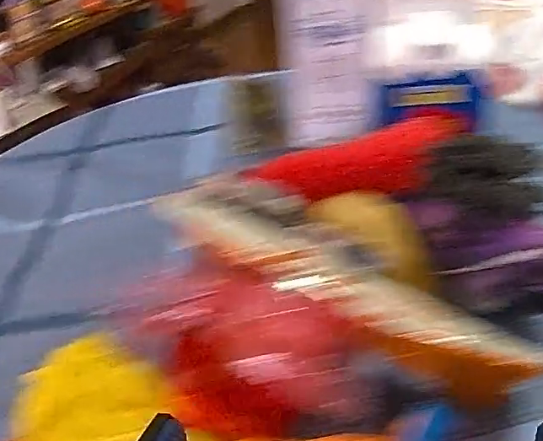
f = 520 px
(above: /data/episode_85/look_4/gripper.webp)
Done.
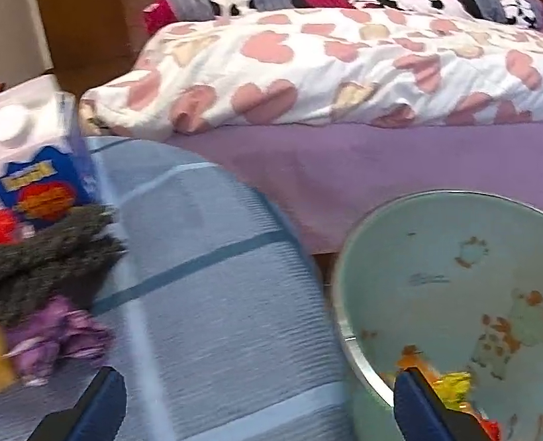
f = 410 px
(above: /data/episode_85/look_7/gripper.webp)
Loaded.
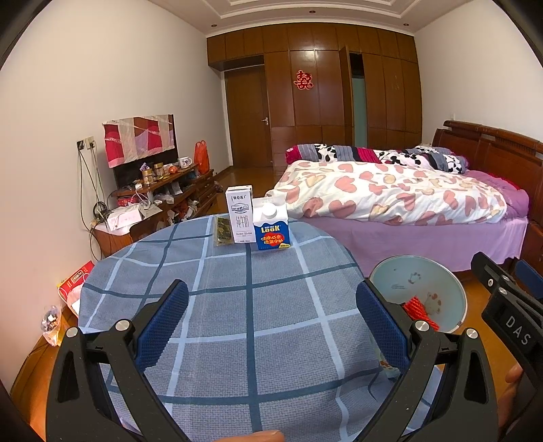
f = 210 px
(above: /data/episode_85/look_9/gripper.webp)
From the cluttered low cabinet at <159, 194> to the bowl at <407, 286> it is 1.711 metres.
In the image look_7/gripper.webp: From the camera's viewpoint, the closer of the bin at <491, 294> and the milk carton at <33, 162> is the milk carton.
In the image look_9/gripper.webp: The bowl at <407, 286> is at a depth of 0.411 metres.
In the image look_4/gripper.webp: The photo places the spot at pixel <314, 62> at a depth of 0.345 metres.
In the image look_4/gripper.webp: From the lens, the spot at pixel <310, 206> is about 0.276 metres away.
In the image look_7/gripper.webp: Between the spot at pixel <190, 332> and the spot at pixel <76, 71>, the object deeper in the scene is the spot at pixel <76, 71>.
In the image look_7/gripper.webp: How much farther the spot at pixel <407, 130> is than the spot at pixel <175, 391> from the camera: 0.592 metres.
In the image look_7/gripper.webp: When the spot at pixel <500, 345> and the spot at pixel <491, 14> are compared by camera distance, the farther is the spot at pixel <491, 14>.
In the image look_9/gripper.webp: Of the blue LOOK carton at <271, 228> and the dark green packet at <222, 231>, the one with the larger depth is the dark green packet.
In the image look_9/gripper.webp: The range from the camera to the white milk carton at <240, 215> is 0.462 metres.
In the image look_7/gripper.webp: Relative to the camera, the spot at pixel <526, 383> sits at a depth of 0.306 metres.
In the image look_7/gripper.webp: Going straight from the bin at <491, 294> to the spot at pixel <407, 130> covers 0.496 metres.
